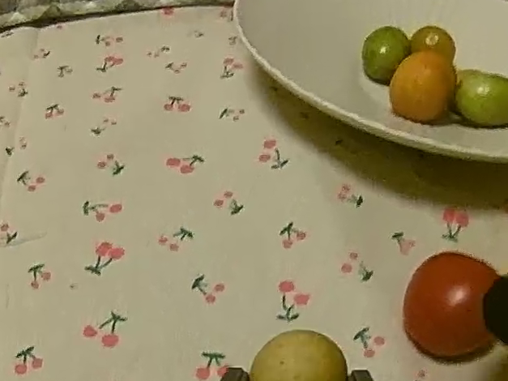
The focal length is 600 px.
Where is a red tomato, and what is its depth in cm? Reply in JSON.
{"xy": [443, 320], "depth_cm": 20.1}
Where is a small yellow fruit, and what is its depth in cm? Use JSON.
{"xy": [299, 368], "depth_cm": 14.3}
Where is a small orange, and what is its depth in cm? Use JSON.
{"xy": [420, 90], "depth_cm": 28.3}
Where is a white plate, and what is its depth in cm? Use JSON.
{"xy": [304, 20], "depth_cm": 33.1}
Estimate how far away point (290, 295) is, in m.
0.230
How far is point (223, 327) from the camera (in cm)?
21.7
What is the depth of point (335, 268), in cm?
23.9
